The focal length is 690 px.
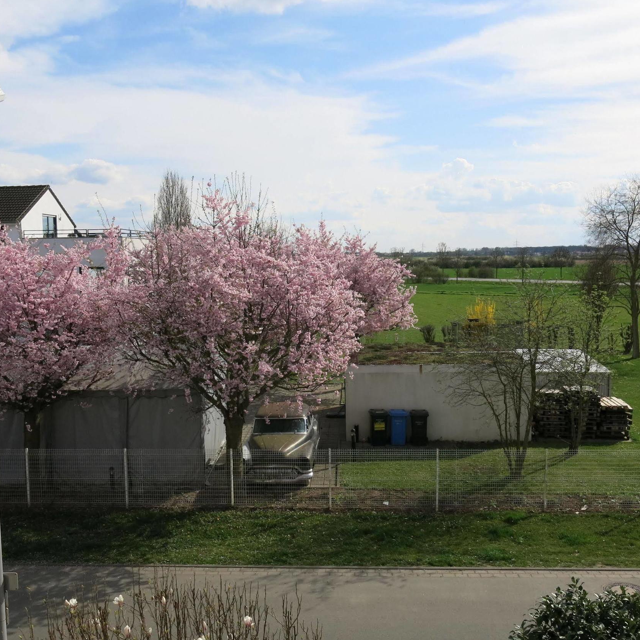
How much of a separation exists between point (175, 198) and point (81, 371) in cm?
4130

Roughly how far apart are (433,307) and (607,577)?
50.7 m

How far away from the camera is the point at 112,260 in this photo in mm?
15799

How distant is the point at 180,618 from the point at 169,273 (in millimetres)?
9315

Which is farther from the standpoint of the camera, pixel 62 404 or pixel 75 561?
pixel 62 404

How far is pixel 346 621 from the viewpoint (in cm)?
900

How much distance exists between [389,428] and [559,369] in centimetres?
485

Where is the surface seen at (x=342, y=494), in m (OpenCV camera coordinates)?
(0.44, 3.38, 13.38)

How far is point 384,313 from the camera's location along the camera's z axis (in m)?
28.4

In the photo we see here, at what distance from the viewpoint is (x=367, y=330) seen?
27.9 meters

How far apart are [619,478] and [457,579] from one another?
517cm

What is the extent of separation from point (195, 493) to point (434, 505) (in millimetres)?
4750

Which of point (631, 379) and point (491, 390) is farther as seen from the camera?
point (631, 379)

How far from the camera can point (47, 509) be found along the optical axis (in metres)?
13.2

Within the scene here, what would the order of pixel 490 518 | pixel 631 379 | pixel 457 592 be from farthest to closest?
pixel 631 379
pixel 490 518
pixel 457 592

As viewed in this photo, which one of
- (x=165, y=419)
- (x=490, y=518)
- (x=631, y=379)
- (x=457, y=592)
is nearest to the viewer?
(x=457, y=592)

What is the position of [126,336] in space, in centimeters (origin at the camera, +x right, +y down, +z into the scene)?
(-384, 32, 1373)

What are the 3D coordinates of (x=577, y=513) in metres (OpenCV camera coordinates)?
(4.69, 3.53, 12.64)

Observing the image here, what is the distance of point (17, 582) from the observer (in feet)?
20.8

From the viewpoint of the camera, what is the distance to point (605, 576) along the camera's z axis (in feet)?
33.8

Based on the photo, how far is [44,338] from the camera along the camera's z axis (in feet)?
46.0

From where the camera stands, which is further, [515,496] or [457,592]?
[515,496]

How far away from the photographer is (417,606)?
9393 millimetres
